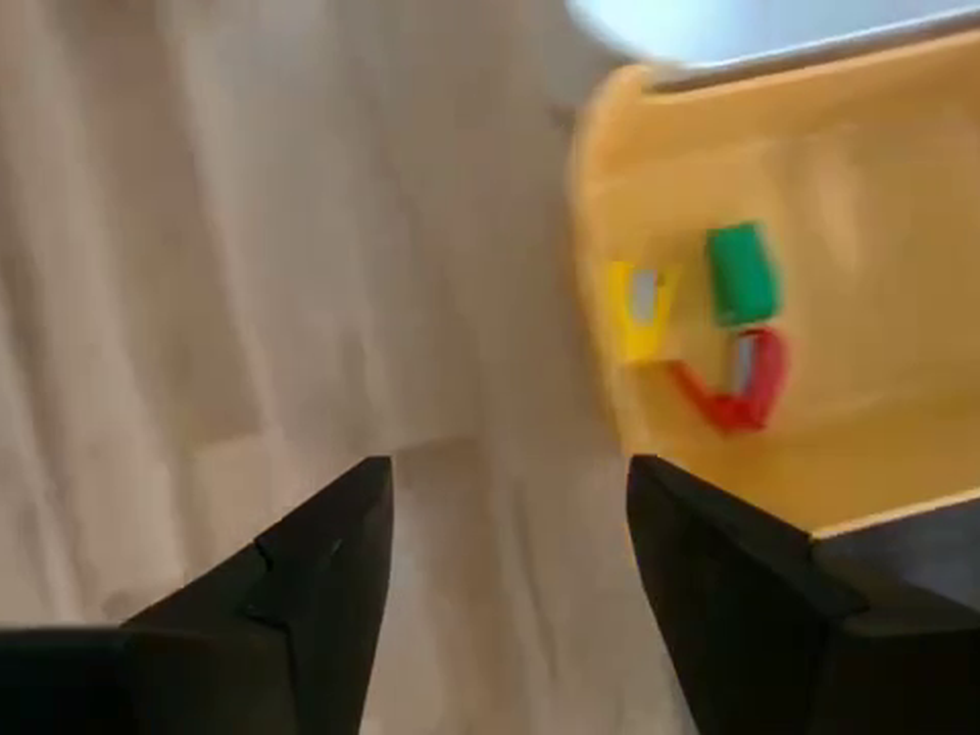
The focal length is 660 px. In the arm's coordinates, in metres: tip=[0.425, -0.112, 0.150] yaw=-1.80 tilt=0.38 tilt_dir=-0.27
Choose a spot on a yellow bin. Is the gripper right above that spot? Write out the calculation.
Yellow bin: at (813, 266)
Spot straight below the gripper: (477, 422)
Gap right in the image ≈ 0.135 m
Gap up in the image ≈ 0.064 m
Image right, in the arm's axes = (cos(yaw), sin(yaw)) = (cos(-1.80), sin(-1.80)) = (-0.227, -0.974)
Image up, in the arm's axes = (-sin(yaw), cos(yaw)) = (0.974, -0.227)
Move = gap right · image right + gap up · image up = 0.135 · (-0.227, -0.974) + 0.064 · (0.974, -0.227) = (0.032, -0.146) m
Goal = tip + move = (0.425, -0.112) + (0.032, -0.146) = (0.457, -0.258) m
Distance to move = √(0.032² + (-0.146)²) = 0.149 m
Lined up (within 0.02 m)? 0.149 ≥ 0.02, so no
